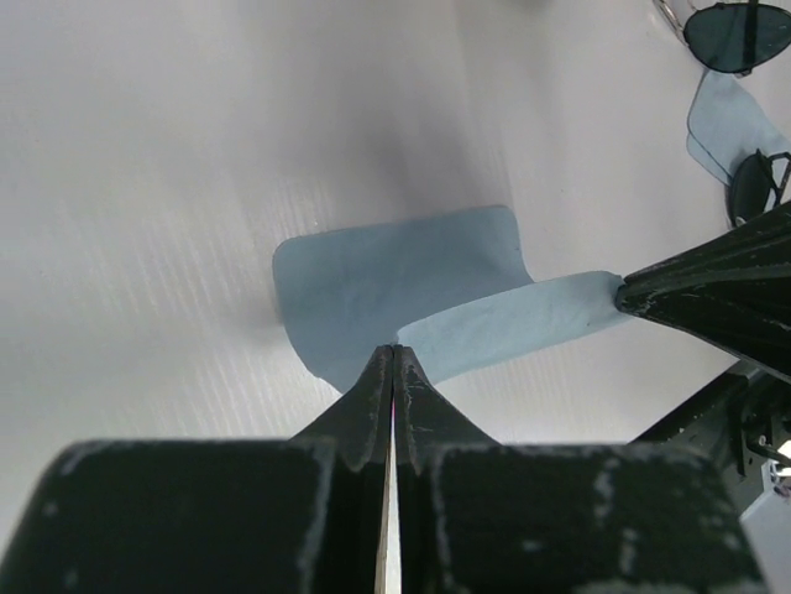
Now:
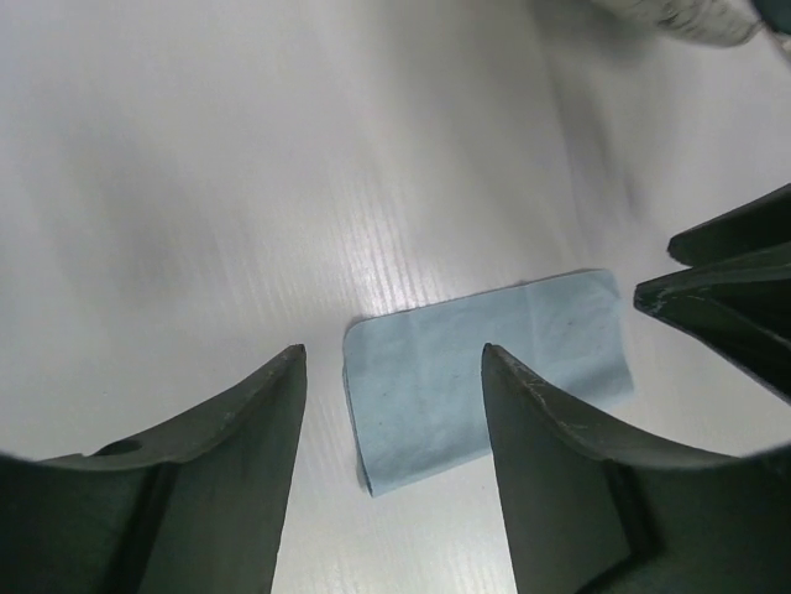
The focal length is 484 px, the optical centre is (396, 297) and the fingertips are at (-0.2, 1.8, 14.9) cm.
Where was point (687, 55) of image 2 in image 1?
[586, 5]
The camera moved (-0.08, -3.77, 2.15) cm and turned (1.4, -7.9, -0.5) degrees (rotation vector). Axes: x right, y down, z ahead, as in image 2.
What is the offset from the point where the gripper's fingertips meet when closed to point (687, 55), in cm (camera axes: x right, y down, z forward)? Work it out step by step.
In image 1: (586, 5)
Lens distortion: small
Corrected for the turn = (586, 5) rotated by (-1.4, 7.9, 0.5) degrees = (667, 4)
Disparity in y = 4 - 55 = -51 px
Pixels from centre = 4 - 297 = -293 px
Depth = (focal length * move down - pixels from centre * move ahead) / disparity = (484 * (-3.77) - (-293) * 2.15) / (-51) = (-1824.68 - (-629.95)) / (-51) = -1194.73 / (-51) = 23.4 cm
Right of the camera ~ 14.4 cm
Down from the camera ~ -11.9 cm
From the fingertips = (right, down, depth) - fingertips = (14.4, -11.9, 23.4) - (-0.2, 1.8, 14.9) = (14.6, -13.7, 8.5) cm
Between the fingers? no
